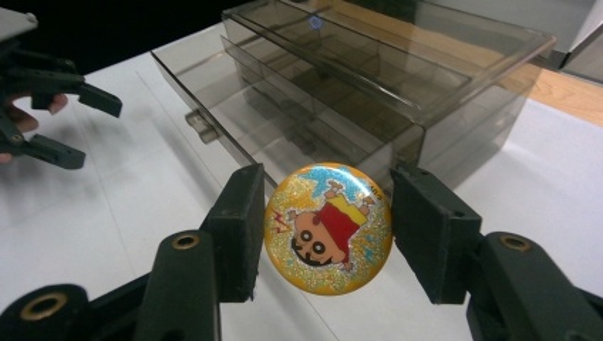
Q1. How far is the spot at pixel (414,205) located from the spot at pixel (516,199) (inches)? Spell it out.
A1. Eight inches.

Q2. Nearer to camera: the spot at pixel (559,110), or the spot at pixel (516,199)?
A2. The spot at pixel (516,199).

Q3. Of the spot at pixel (279,71) and the spot at pixel (414,205), is the latter farther from the camera? Write 1 for yes and 0 for no.
A3. 0

Q4. the depth at the spot at pixel (457,30) (inches)? Spell it out.
A4. Ten inches.

Q5. Please report the distance between the lens and the spot at pixel (580,223). [inches] Spell it out.
A5. Nine inches.

